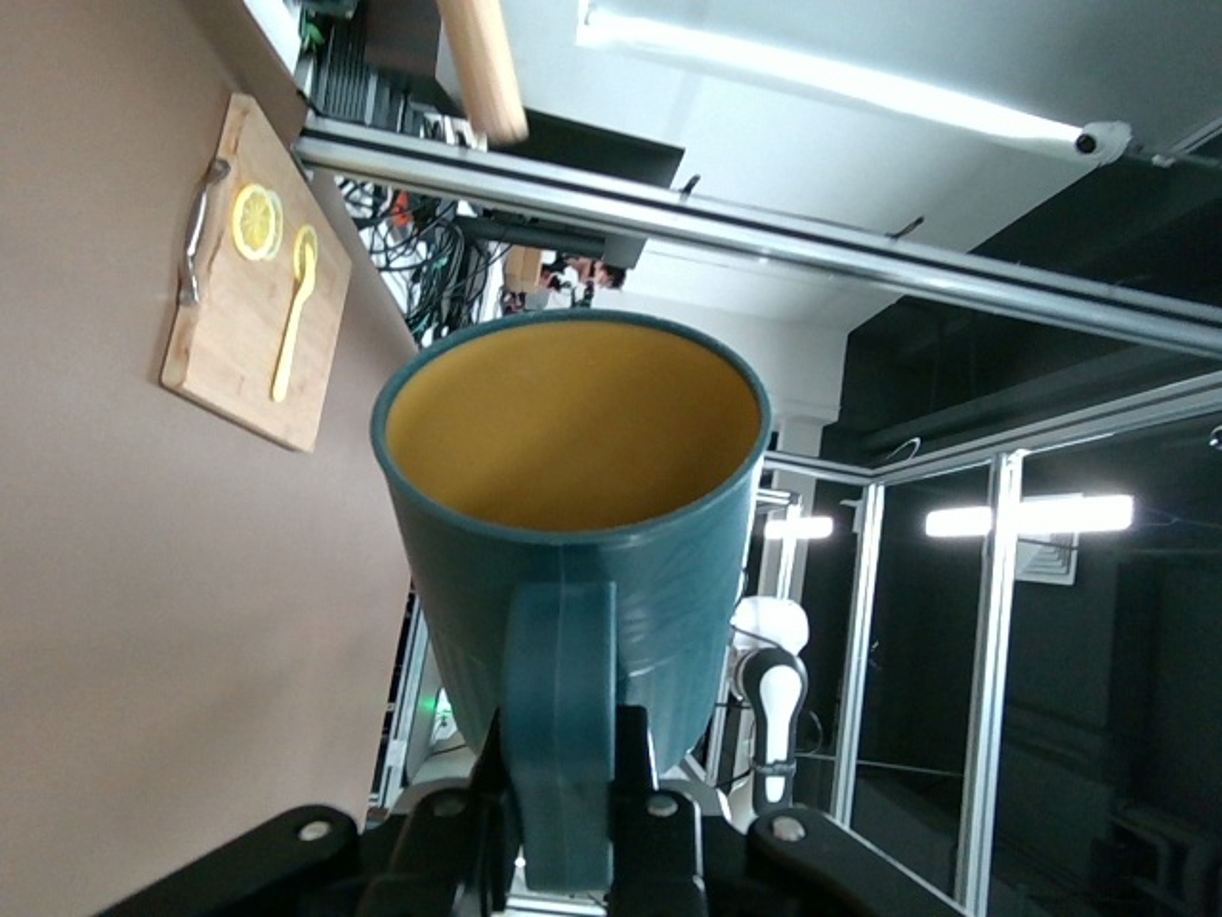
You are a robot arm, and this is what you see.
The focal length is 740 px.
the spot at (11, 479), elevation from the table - 0.000 m.
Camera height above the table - 0.290 m.
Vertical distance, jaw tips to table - 0.306 m.
